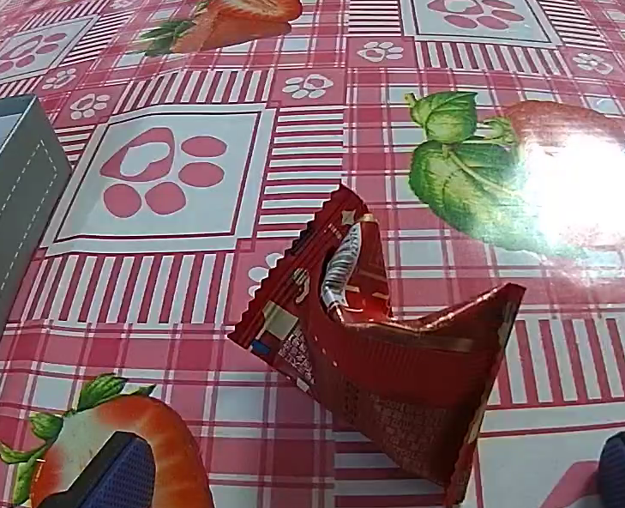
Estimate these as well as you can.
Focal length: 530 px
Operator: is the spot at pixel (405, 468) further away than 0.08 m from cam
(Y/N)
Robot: Y
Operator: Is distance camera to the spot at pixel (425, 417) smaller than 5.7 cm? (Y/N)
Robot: N
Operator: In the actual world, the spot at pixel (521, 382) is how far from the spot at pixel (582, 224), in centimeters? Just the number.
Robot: 5.9
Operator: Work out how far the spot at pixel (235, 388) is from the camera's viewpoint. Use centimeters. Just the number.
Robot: 12.4
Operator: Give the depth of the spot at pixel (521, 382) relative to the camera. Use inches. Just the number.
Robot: 4.6
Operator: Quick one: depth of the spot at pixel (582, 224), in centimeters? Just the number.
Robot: 14.5
